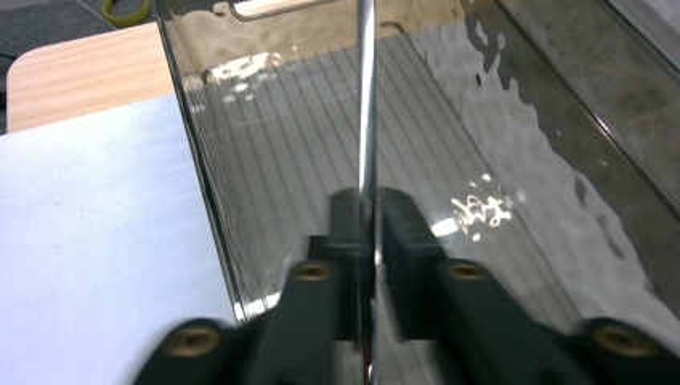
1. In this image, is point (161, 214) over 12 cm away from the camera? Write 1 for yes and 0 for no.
1
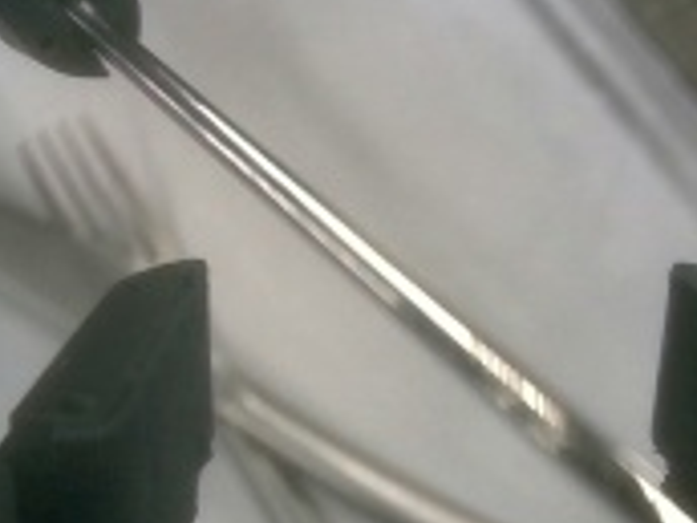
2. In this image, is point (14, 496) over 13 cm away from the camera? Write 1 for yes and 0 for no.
0
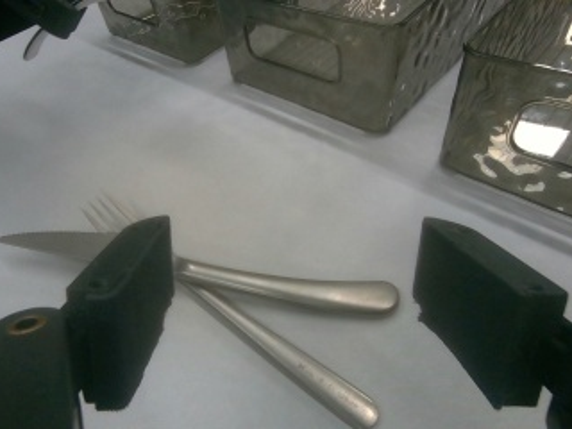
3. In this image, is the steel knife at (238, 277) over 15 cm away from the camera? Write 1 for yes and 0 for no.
1
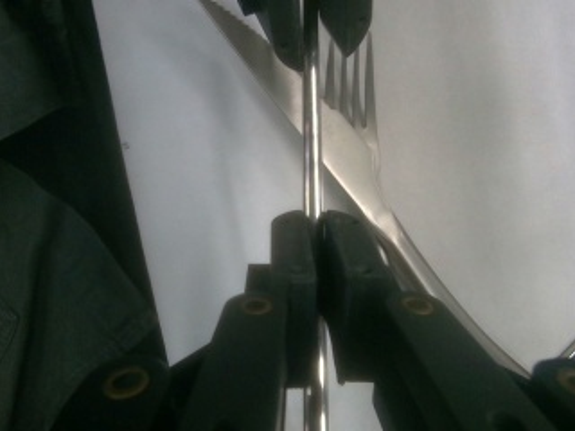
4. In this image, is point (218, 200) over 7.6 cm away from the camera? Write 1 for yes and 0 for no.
1
